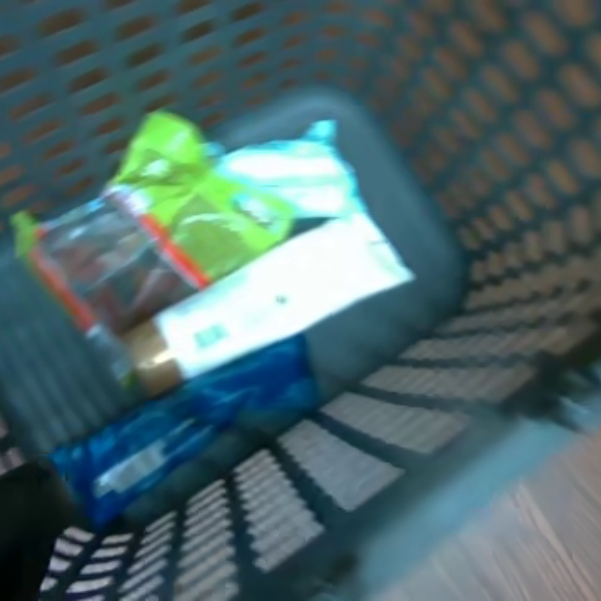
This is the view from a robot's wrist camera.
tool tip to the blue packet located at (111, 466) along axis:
200mm
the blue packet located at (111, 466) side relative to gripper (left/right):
left
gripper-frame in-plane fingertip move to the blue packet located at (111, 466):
left 146mm, down 181mm
